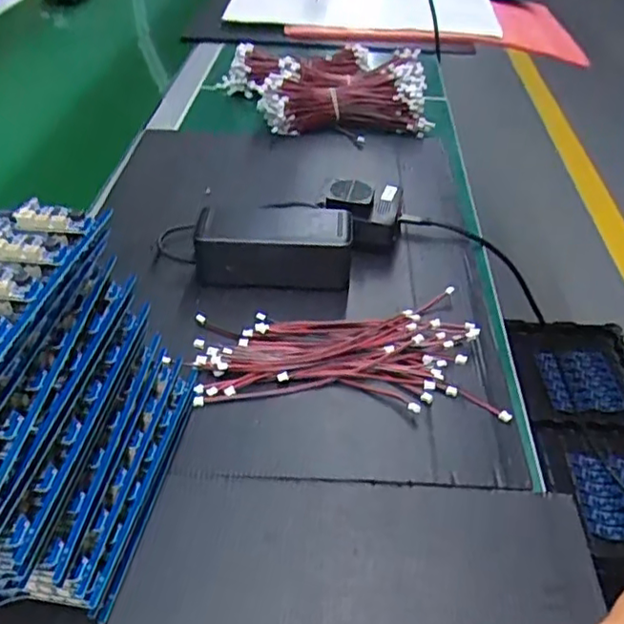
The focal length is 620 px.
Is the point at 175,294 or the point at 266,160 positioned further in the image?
the point at 266,160

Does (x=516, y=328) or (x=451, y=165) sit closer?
(x=451, y=165)

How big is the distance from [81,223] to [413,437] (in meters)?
0.243

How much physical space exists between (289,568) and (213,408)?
0.126m

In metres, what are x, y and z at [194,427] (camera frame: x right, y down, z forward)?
(-0.078, 0.076, 0.409)

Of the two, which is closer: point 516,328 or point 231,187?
point 231,187

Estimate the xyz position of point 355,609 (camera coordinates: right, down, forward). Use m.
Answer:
(0.023, 0.154, 0.322)

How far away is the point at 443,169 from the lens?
70.3 cm

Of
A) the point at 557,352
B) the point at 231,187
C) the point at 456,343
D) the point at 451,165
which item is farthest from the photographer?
the point at 557,352

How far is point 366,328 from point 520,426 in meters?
0.133

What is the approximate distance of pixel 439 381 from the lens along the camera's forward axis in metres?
0.439

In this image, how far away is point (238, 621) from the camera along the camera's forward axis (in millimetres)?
314

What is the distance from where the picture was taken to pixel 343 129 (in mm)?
723

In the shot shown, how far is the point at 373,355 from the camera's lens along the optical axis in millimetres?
457

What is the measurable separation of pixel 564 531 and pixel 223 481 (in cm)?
20.1

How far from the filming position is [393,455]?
1.295 feet

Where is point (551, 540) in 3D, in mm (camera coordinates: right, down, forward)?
(136, 129, 351)

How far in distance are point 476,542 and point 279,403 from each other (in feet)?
0.509

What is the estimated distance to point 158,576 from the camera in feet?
1.081

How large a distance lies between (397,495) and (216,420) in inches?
5.07

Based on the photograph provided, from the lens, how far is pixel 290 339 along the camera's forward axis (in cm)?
46.8

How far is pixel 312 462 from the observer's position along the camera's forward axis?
1.279 feet

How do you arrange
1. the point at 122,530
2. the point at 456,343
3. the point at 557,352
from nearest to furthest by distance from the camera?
the point at 122,530
the point at 456,343
the point at 557,352
